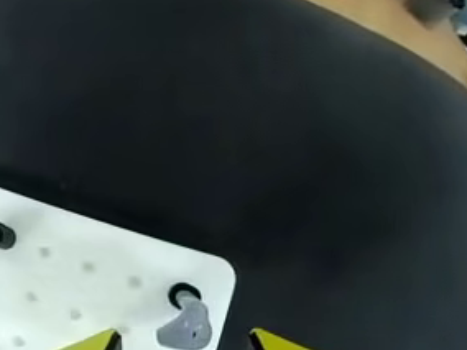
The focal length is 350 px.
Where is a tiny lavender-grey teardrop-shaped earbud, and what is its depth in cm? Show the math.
Pixel: (183, 327)
Edge pixels: (176, 349), (202, 301)
Size in the image = √((202 - 176)² + (349 - 301)²) = 55 px
True size ≈ 1.8 cm
Depth = focal length × true size / size in the image = 350 × 1.8 / 55 = 11.5 cm
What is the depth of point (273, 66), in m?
0.180
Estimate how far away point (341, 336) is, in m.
0.152
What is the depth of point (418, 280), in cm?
16.5
